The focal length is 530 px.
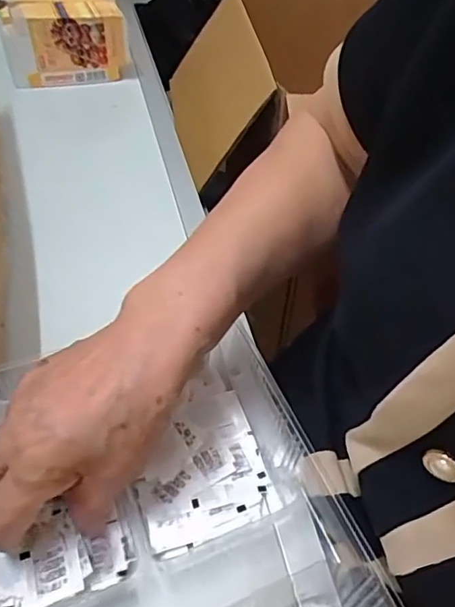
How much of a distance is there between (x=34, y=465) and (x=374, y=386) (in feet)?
0.579

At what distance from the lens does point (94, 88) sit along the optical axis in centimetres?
71.6

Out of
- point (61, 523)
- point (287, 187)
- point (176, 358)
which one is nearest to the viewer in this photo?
point (176, 358)

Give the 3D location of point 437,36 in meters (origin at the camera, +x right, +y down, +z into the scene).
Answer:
(0.084, -0.107, 0.205)

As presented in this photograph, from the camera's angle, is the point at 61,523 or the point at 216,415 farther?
the point at 216,415

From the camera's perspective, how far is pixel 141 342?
28.2 cm

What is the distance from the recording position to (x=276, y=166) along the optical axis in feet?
1.181

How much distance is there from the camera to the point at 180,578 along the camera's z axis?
1.034 feet

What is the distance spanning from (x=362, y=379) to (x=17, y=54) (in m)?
0.627

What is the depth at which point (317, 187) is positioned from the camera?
1.140ft

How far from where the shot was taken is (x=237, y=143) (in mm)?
566

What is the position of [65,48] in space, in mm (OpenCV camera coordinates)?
(-206, -326, 678)

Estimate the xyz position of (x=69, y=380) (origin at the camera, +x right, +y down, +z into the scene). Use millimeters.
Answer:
(-79, 38, 276)

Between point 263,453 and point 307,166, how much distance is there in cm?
19.3

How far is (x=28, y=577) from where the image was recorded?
0.290 m

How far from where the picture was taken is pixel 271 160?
1.215 feet

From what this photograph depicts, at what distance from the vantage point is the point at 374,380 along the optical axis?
11.49 inches

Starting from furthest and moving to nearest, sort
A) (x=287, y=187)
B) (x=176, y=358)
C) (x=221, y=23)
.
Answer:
1. (x=221, y=23)
2. (x=287, y=187)
3. (x=176, y=358)

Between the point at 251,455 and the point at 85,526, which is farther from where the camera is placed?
the point at 251,455

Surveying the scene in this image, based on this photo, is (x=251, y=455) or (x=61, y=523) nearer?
(x=61, y=523)

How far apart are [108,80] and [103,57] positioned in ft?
0.103

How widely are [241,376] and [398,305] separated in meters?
0.165

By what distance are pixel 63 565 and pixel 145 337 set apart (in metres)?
0.128
